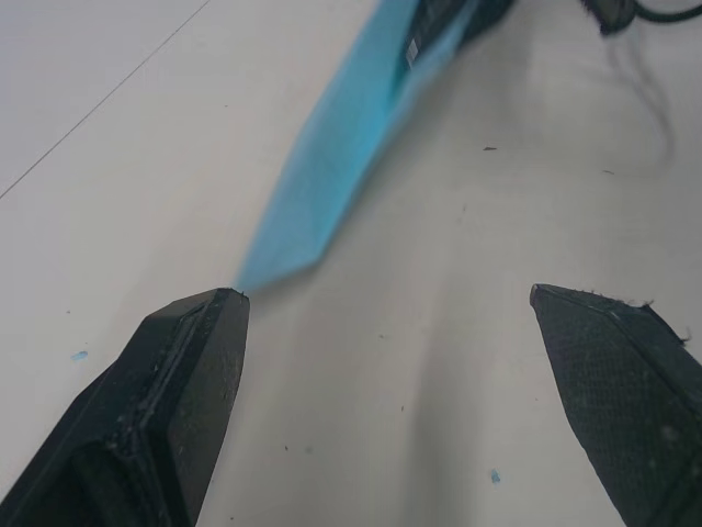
> Which is nearer in depth, point x=564, y=342 or point x=432, y=469?
point x=564, y=342
> Is point x=609, y=388 nearer than 10 cm to the camera or not? Answer yes or no.
yes
> Is it point x=333, y=430 or point x=310, y=307 that's closer to the camera?
point x=333, y=430
> 30 cm: is point x=395, y=458 farther than that from the camera? Answer yes or no.
no
> If I'm looking through this camera, how far away is point x=489, y=136?
about 23.9 cm
